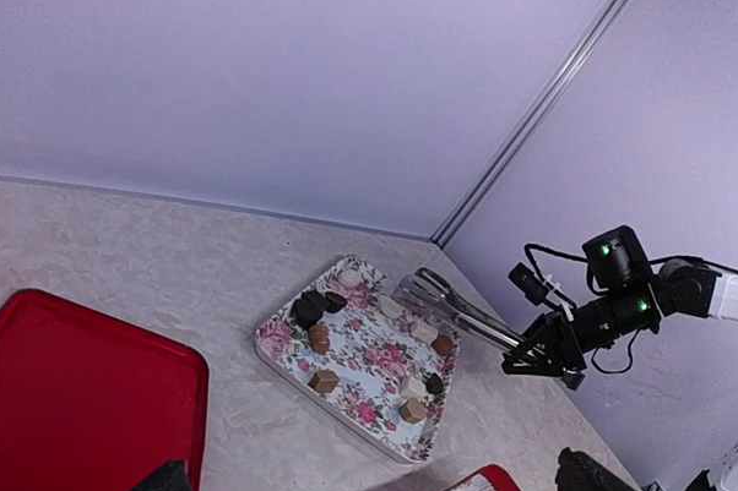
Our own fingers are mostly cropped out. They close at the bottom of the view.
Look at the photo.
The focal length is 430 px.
Q1. The gripper tips — how far from the floral tray near (374, 350)? Roughly is fine.
A1. Looks like 0.42 metres.

Q2. Please estimate how far the red lid near (88, 398) lies ahead of the gripper tips along its pointing axis. Roughly is fine.
A2. About 0.13 metres along the axis.

Q3. How far must the arm move sideways so the gripper is aligned with the red lid near (88, 398)? Roughly is fine.
A3. 0.21 metres left.

